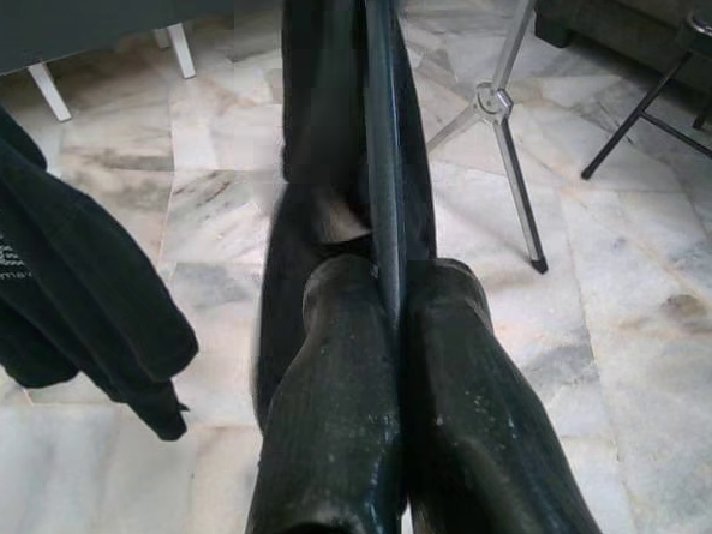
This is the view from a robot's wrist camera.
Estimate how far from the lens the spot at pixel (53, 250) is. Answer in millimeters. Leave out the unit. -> 376
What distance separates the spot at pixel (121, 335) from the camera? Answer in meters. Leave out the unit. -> 0.451
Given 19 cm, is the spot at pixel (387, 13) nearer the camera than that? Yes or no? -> Yes.
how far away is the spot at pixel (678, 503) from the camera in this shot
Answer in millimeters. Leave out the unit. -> 748
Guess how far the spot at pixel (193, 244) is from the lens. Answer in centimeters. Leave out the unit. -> 108.4
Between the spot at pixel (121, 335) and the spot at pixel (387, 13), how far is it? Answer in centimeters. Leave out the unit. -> 44.4
